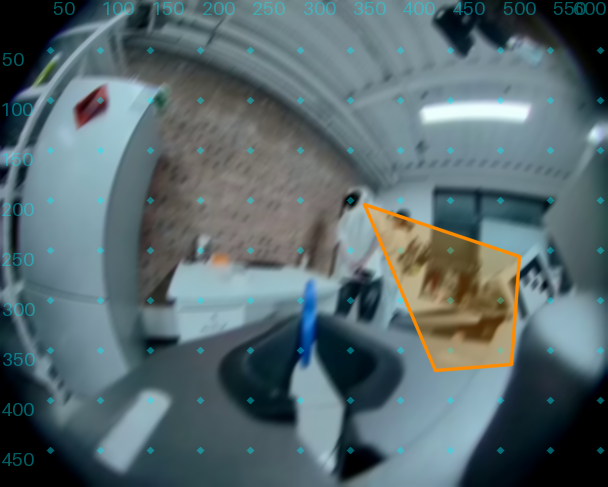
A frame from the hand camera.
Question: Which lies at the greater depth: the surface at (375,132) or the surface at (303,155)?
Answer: surface at (375,132)

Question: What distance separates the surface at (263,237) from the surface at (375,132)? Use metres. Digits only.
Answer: 2.32

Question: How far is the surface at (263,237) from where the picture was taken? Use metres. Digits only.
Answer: 1.29

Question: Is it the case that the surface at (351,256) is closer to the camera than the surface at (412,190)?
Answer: Yes.

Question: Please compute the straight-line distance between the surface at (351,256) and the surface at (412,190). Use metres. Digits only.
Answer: 2.41

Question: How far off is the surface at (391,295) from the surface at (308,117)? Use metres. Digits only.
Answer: 2.25

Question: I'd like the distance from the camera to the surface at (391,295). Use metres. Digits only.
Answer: 1.29

